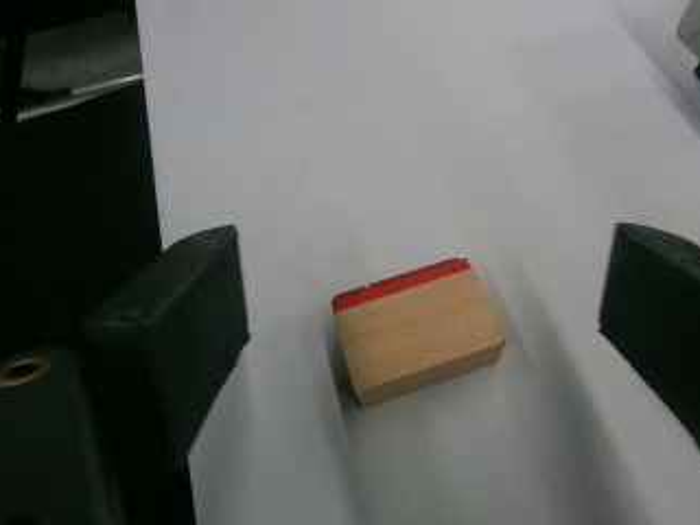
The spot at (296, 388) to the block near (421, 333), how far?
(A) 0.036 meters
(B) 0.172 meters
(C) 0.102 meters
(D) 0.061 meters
(A)
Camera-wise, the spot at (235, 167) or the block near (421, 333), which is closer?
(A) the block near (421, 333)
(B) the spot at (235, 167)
(A)
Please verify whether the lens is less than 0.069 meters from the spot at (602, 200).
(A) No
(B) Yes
(A)
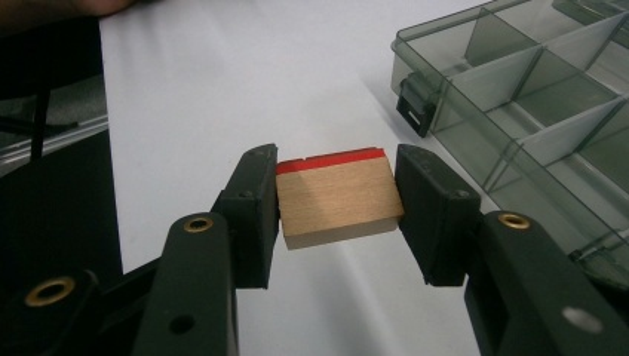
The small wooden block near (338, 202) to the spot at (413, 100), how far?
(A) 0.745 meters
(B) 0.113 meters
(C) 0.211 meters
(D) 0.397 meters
(B)
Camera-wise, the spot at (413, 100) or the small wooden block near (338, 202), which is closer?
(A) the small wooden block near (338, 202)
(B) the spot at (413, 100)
(A)
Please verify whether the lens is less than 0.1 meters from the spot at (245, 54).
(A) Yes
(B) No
(B)
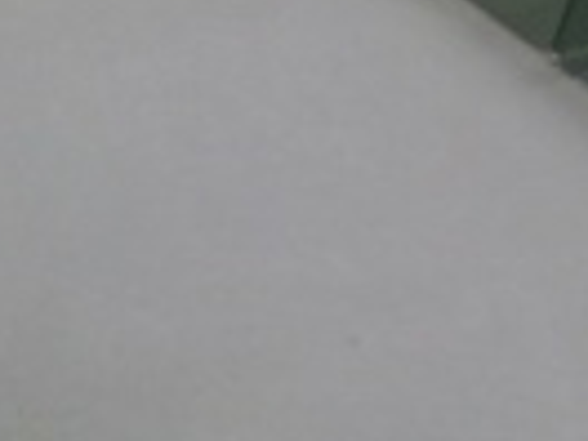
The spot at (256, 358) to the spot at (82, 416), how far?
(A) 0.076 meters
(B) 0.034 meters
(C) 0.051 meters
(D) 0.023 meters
(B)
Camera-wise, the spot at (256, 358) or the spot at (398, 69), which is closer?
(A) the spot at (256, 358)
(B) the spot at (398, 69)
(A)
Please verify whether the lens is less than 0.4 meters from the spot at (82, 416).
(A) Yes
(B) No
(A)
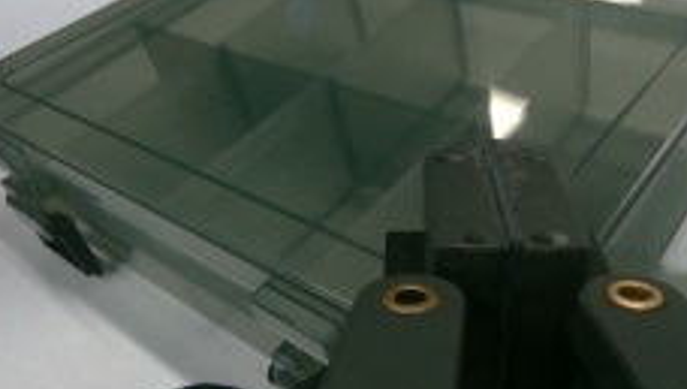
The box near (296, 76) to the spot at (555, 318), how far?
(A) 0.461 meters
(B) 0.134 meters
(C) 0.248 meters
(B)
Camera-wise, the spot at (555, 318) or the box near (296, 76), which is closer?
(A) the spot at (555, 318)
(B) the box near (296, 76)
(A)
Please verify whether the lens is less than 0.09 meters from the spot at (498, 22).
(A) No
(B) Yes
(A)
